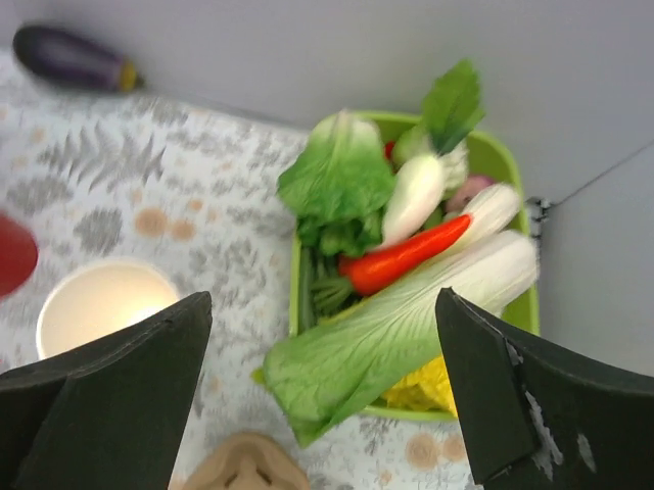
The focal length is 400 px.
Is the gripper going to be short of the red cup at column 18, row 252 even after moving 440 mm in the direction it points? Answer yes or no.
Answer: no
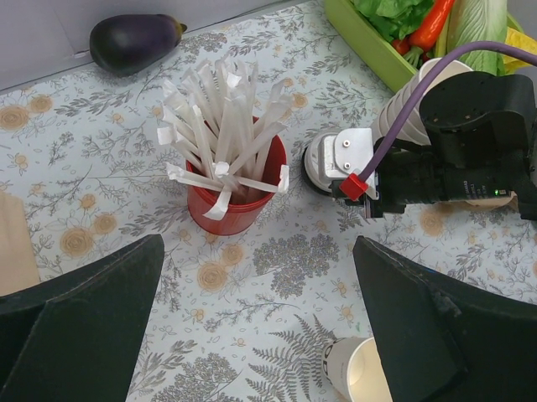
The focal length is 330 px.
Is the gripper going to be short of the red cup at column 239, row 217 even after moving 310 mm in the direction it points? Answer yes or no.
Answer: no
